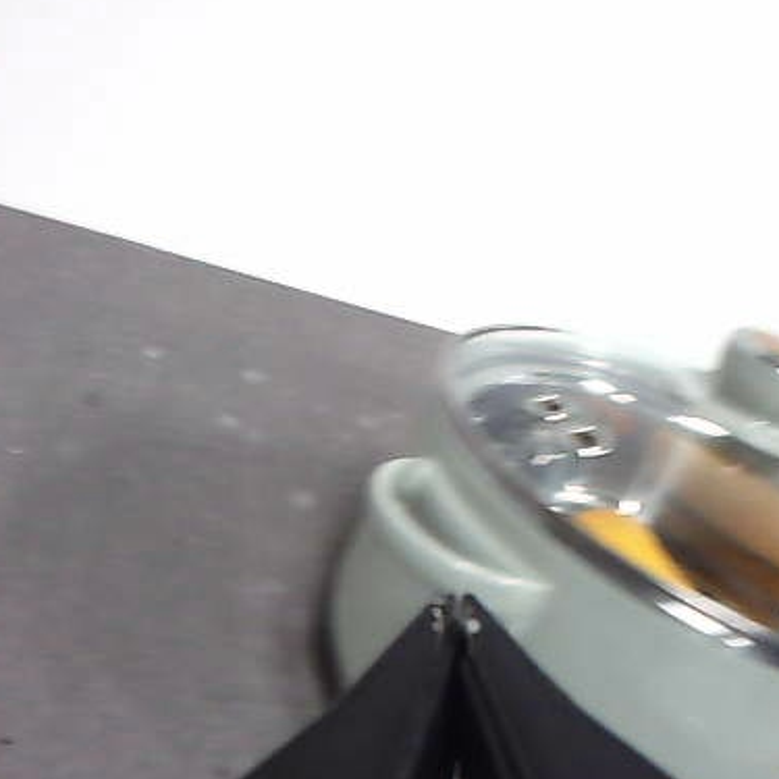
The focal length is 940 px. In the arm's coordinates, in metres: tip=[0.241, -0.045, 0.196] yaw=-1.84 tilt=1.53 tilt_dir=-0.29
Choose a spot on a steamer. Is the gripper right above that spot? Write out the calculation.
Steamer: pixel (605, 645)
Where the gripper would land: below the image
Error right in the image ≈ 0.075 m
Error up in the image ≈ 0.123 m
Image right, in the arm's axes = (cos(yaw), sin(yaw)) = (cos(-1.84), sin(-1.84)) = (-0.266, -0.964)
Image up, in the arm's axes = (-sin(yaw), cos(yaw)) = (0.964, -0.266)
Move = error right × image right + error up × image up = 0.075 × (-0.266, -0.964) + 0.123 × (0.964, -0.266) = (0.099, -0.105) m
Goal = tip + move = (0.241, -0.045) + (0.099, -0.105) = (0.340, -0.150) m
Distance to move = √(0.099² + (-0.105)²) = 0.144 m
Lined up (within 0.02 m)? 0.144 ≥ 0.02, so no
